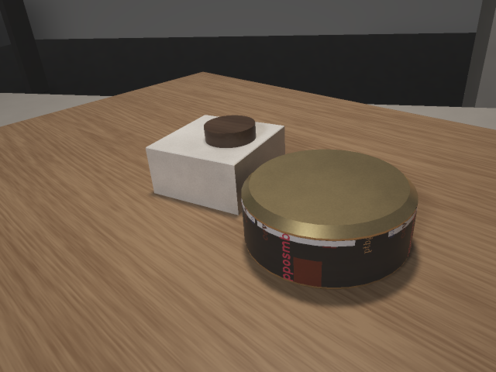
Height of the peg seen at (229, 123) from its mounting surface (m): 0.010
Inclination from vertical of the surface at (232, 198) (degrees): 0
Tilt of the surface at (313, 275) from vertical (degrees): 0
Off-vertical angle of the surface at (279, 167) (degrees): 90
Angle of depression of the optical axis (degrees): 29
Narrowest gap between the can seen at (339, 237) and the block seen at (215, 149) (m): 0.012
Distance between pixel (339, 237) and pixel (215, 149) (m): 0.109
